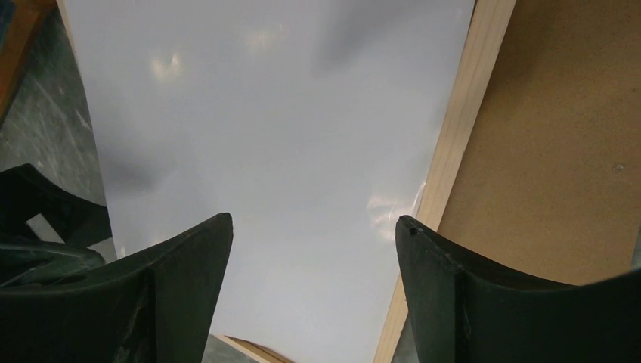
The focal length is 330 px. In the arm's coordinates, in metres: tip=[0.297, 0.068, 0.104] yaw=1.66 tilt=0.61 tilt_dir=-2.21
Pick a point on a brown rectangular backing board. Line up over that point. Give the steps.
Brown rectangular backing board: at (543, 208)
Going straight down, the gripper lands at: (382, 150)
Error right in the picture: about 0.101 m
Error up in the picture: about -0.019 m
Picture right, in the arm's axes = (cos(yaw), sin(yaw)) = (cos(1.66), sin(1.66)) = (-0.089, 0.996)
Picture up, in the arm's axes = (-sin(yaw), cos(yaw)) = (-0.996, -0.089)
Move = error right * picture right + error up * picture up = 0.101 * (-0.089, 0.996) + (-0.019) * (-0.996, -0.089) = (0.010, 0.102) m
Goal = tip + move = (0.297, 0.068) + (0.010, 0.102) = (0.307, 0.170) m
Length of the move = sqrt(0.010^2 + 0.102^2) = 0.102 m
Lined up before the move (within 0.02 m)? 0.102 >= 0.02, so no
